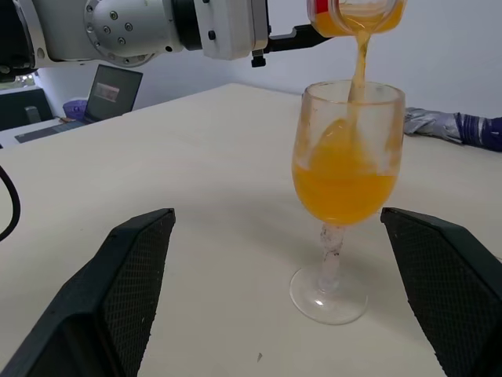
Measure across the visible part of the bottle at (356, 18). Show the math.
True size ≈ 6.0 cm
Edge pixels: (310, 18), (401, 18)
Apparent size = 401 - 310 = 91 px
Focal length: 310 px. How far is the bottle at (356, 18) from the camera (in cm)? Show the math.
Distance = focal length · true size / apparent size = 310 · 6.0 / 91 = 20.4 cm
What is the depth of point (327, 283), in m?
0.28
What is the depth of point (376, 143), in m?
0.18
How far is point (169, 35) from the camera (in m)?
0.24
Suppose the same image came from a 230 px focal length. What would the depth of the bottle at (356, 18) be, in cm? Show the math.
Distance = focal length · true size / apparent size = 230 · 6.0 / 91 = 15.2 cm
